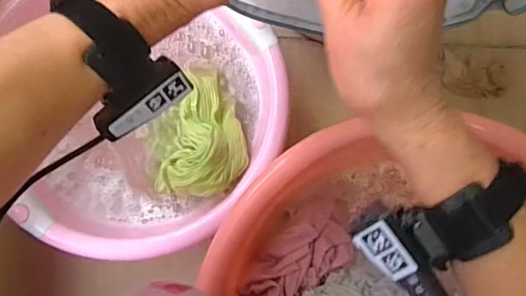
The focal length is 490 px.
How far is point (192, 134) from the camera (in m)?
0.524
